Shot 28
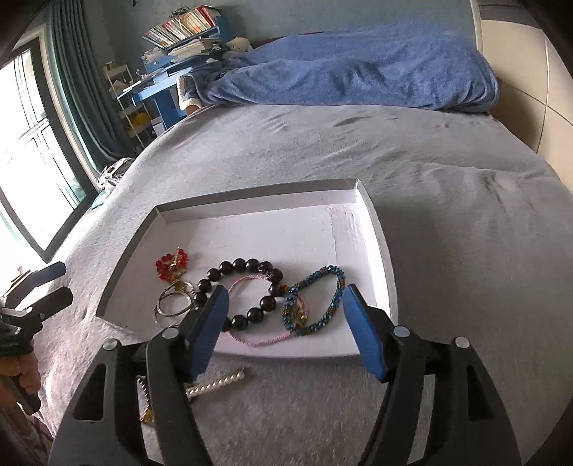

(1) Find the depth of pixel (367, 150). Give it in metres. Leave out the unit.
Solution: 0.369
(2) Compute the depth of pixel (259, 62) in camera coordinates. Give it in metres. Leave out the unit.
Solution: 0.876
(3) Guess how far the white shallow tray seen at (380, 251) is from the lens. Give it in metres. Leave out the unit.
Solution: 0.176
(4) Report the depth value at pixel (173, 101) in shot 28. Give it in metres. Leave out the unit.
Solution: 1.533
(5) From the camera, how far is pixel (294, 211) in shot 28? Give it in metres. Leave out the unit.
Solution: 0.272
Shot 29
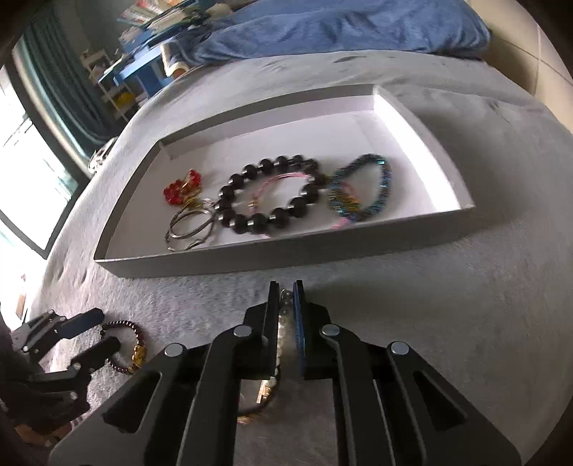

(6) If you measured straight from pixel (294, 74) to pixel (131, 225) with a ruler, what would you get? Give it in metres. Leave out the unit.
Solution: 0.416
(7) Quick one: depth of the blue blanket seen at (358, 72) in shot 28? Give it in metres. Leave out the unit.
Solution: 0.625
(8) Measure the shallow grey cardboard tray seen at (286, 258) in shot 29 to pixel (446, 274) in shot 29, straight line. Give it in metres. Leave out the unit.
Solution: 0.102
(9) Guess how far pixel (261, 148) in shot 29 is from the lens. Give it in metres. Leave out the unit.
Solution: 0.223
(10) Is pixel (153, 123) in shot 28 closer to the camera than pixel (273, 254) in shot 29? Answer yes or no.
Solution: No
